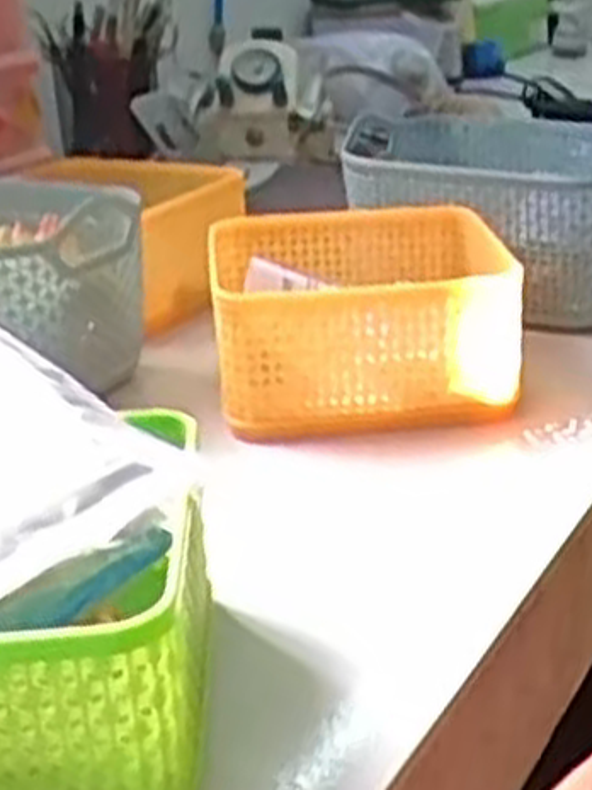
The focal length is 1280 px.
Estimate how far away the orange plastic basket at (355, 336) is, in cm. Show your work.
Edges: (212, 322), (522, 322)
Physical size ≈ 14.3 cm
Size in pixels = 522 - 212 = 310 px
Distance = focal length * physical size / size in pixels = 1280 * 14.3 / 310 = 59.0 cm
